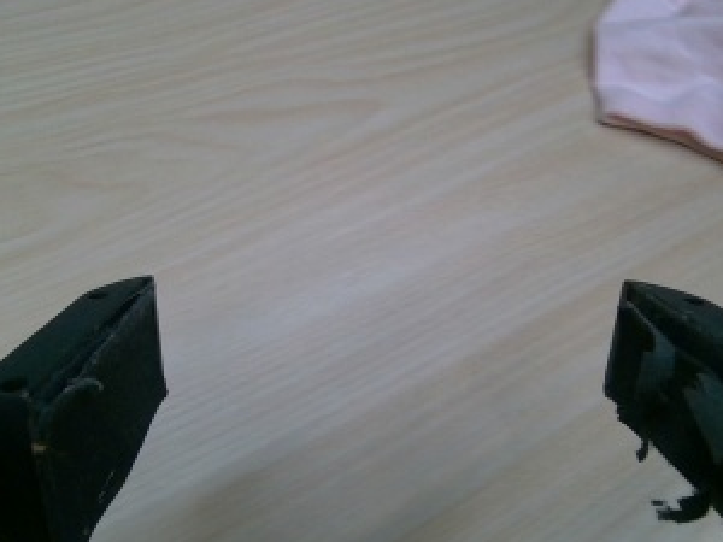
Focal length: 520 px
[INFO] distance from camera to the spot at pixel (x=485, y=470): 129 mm
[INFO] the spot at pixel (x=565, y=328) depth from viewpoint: 157 mm
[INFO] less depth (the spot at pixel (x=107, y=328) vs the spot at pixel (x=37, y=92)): the spot at pixel (x=107, y=328)
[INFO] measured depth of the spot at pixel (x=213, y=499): 118 mm
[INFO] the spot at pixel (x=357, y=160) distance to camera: 188 mm
